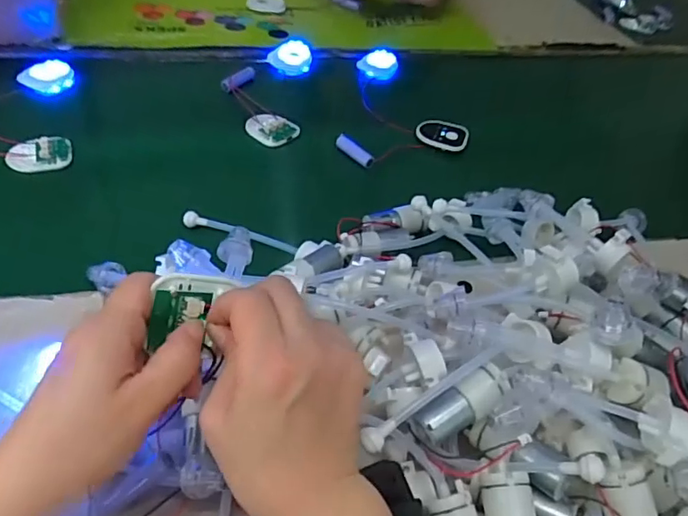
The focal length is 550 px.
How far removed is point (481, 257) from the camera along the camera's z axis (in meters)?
0.459

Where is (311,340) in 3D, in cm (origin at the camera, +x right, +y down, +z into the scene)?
(-1.5, 3.7, 24.9)

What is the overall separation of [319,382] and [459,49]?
0.712 m

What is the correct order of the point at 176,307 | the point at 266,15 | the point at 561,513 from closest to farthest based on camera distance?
the point at 176,307, the point at 561,513, the point at 266,15

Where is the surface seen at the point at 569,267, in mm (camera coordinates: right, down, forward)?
(147, 6, 360)

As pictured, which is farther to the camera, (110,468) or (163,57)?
(163,57)

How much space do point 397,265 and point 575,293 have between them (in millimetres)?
130

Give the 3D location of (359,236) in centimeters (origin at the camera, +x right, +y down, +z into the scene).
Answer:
(1.3, -1.8, 48.2)

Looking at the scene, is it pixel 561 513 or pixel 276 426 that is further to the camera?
pixel 561 513

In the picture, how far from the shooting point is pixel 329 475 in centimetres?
24.3

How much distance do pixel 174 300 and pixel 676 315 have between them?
0.350 metres

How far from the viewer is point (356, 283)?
41.5 cm

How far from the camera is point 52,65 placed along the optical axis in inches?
25.76

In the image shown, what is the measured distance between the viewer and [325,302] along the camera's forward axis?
38.6 cm

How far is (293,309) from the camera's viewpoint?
0.850 ft

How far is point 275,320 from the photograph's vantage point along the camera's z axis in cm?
24.8

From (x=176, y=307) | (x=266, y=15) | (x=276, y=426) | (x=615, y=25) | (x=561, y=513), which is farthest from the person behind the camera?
(x=615, y=25)

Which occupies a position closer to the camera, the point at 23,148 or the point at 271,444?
the point at 271,444

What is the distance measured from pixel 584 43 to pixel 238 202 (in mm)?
599

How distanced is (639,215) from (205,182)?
532 mm

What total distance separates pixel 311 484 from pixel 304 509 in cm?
1.1

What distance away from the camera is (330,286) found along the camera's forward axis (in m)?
0.405

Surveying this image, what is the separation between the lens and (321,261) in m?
0.432
